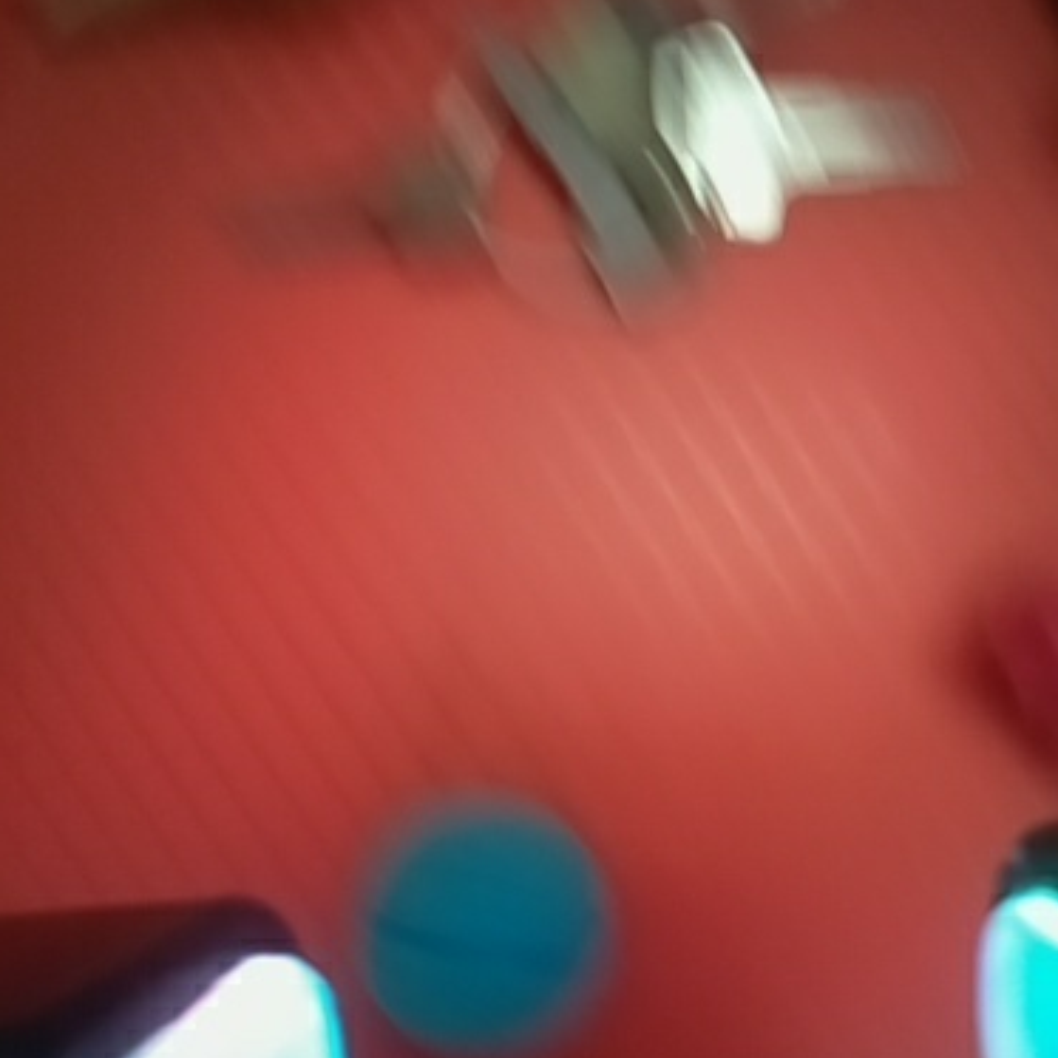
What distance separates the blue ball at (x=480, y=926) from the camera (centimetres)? ~17.3 centimetres.
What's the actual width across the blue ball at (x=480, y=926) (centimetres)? ~4.5 centimetres.
